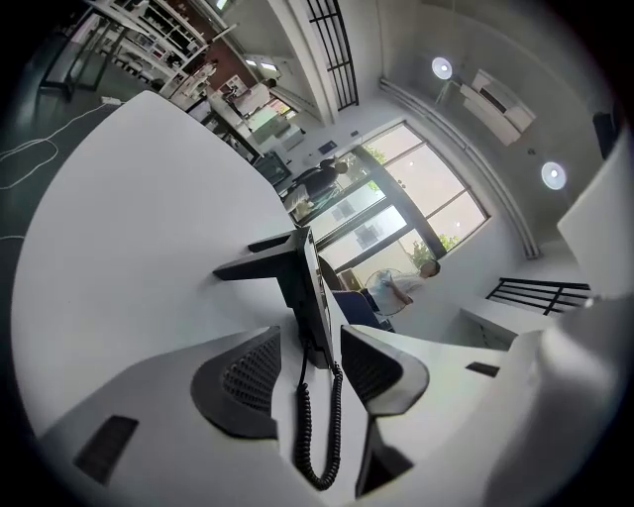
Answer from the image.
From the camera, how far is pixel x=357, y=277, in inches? Seen from the camera, pixel x=357, y=277 lies at a depth of 116.8in.
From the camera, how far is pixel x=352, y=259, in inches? Seen from the camera, pixel x=352, y=259 lies at a depth of 129.9in.
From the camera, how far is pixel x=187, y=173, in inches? Seen from the camera, pixel x=187, y=173 lies at a depth of 7.5in.
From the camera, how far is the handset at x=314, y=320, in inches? Seen from the camera, the handset at x=314, y=320 lies at a depth of 6.6in.
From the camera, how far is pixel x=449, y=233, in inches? Seen from the camera, pixel x=449, y=233 lies at a depth of 104.7in.
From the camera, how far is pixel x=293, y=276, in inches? Seen from the camera, pixel x=293, y=276 lies at a depth of 6.0in.
